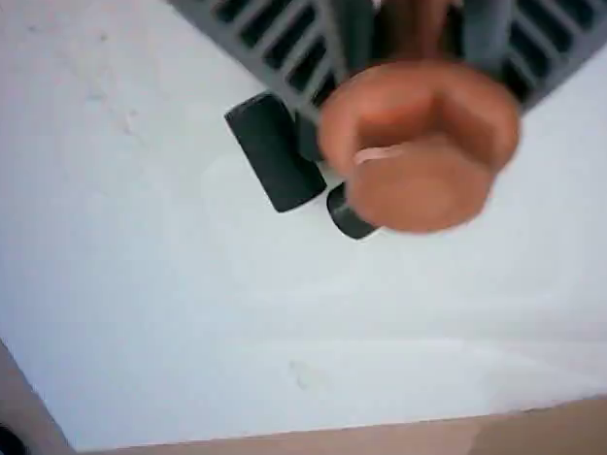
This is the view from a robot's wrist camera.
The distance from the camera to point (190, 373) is twenty-two centimetres.
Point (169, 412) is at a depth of twenty-two centimetres.
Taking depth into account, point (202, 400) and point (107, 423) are four centimetres apart.
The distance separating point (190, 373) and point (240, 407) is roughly three centimetres.
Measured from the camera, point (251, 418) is twenty-two centimetres away.
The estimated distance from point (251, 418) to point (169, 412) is four centimetres.
